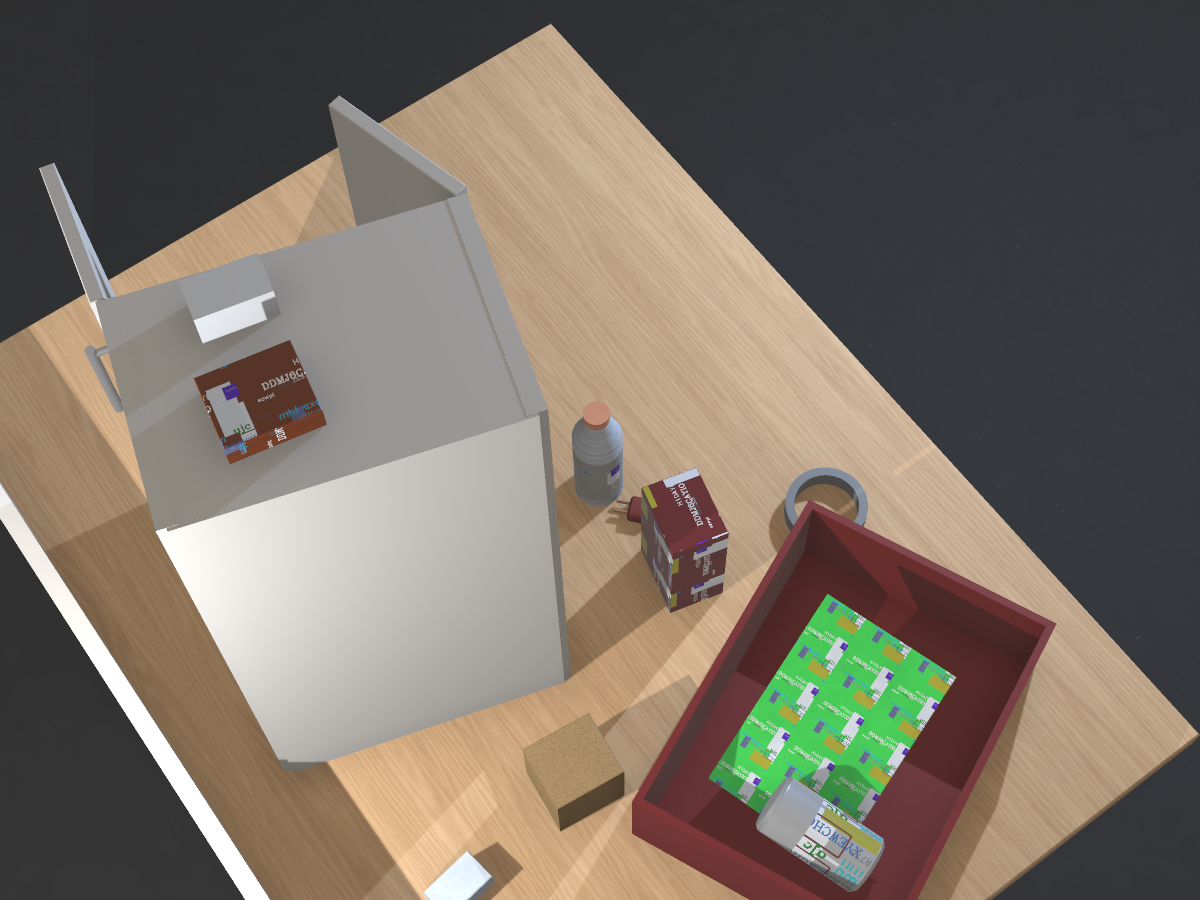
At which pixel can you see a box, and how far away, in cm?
(574, 771), 203.0 cm

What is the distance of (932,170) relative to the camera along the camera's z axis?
3463mm

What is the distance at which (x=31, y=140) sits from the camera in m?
3.525

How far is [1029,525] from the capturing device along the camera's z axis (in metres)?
3.140

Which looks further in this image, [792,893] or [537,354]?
[537,354]

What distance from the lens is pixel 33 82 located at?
3586 millimetres

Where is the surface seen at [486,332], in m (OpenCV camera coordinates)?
(-0.097, -0.100, 1.629)

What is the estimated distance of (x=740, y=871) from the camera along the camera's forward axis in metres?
1.977

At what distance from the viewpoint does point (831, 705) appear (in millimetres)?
2045

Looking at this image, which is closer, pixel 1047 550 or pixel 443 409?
pixel 443 409

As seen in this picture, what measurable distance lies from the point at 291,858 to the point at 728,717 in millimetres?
506

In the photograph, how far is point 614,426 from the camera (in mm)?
2149

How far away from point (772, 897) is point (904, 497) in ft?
1.722

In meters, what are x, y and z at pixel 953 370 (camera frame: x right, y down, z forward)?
(0.606, -0.136, 3.274)

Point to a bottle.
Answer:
(597, 456)

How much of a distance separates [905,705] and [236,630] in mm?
720

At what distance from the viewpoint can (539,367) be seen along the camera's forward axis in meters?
2.353

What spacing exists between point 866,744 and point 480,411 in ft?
2.216

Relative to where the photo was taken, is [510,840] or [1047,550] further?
[1047,550]
